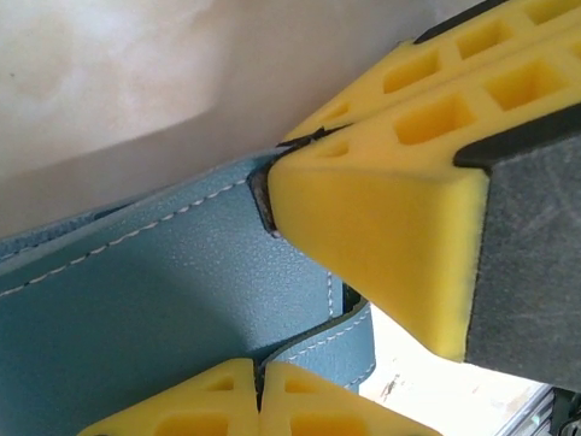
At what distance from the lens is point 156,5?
0.073 m

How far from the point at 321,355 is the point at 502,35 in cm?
7.1

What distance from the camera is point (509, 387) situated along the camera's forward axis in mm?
235

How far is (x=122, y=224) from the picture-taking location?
72 millimetres

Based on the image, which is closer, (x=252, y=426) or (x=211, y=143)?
(x=252, y=426)

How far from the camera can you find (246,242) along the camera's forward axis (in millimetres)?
85

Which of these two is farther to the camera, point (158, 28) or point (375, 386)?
point (375, 386)

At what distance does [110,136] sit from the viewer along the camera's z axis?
0.250 ft

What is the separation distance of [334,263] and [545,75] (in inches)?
1.57

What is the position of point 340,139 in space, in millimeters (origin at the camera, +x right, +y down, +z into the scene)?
(8, -13, 76)

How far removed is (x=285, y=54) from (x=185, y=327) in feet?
0.178

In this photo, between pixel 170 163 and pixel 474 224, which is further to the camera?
pixel 170 163

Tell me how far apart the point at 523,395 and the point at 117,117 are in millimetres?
256

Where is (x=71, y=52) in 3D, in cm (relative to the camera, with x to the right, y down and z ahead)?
(-3.3, -2.5, 6.8)

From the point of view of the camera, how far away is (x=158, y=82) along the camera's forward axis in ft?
0.256

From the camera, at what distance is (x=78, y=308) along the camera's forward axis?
0.072 m

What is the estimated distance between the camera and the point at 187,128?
8.4cm

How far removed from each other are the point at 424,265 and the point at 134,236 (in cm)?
4.3

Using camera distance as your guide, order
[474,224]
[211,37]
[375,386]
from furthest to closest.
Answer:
1. [375,386]
2. [211,37]
3. [474,224]

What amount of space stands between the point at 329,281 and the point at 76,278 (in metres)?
0.051

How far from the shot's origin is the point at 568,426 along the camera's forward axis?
0.294m

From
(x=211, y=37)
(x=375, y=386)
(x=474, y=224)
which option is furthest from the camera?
(x=375, y=386)

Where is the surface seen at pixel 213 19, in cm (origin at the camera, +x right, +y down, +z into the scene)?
(-1.3, -3.4, 8.0)
